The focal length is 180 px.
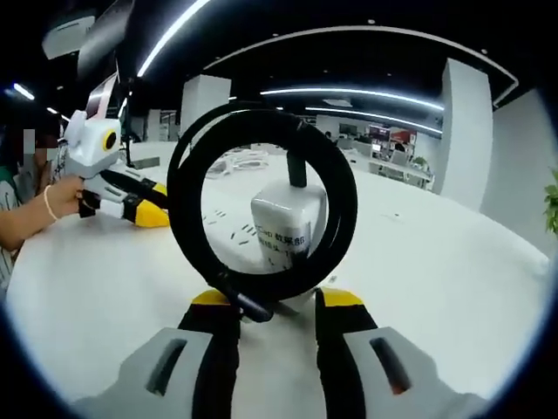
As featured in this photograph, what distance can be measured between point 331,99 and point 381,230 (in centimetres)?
527.5

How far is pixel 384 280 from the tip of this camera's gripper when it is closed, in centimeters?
10.0

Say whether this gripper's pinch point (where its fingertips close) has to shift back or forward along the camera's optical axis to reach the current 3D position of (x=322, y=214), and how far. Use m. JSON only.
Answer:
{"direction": "back", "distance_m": 0.030}

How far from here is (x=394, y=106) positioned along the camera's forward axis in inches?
148.45

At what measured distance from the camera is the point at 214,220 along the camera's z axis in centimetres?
18.0

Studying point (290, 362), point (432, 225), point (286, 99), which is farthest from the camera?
point (286, 99)

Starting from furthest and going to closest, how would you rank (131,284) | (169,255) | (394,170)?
(394,170)
(169,255)
(131,284)

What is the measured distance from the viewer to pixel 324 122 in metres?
4.646

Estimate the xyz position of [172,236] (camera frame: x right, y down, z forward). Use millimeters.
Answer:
(-126, 32, 192)

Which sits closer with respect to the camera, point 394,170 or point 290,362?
point 290,362

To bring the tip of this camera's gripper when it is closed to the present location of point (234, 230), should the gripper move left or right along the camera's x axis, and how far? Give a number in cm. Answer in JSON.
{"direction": "left", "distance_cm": 5.0}

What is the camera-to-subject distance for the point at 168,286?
0.123 metres

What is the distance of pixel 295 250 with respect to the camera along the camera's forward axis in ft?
0.312

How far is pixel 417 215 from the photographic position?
348mm

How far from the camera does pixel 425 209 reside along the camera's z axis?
1.305 feet

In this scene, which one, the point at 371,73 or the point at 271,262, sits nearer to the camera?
the point at 271,262

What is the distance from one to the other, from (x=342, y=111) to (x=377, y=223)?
5197mm

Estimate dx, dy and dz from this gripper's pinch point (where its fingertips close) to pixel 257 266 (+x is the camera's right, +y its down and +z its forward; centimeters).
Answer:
(-2.6, -1.4, 0.1)

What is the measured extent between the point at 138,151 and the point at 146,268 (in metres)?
2.059

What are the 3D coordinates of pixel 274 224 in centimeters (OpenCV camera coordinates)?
(-0.2, 0.8, 9.5)

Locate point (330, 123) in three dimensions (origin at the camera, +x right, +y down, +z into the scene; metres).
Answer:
(1.470, -2.380, 4.595)

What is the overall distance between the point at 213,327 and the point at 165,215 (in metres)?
0.184

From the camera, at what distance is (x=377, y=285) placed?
14.7cm

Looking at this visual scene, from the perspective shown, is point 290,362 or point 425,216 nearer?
point 290,362

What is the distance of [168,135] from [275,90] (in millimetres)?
3378

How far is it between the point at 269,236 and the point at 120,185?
243mm

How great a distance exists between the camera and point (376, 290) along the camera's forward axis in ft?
0.460
